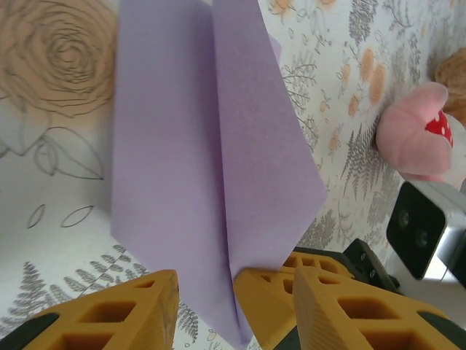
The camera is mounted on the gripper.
Give me the fingertip distance to the pink toy. [inches]
The pink toy is 10.6 inches away.
I need the distance between the fingertips and the paper located at (x=170, y=218). [inches]
About 2.1 inches from the paper located at (x=170, y=218).
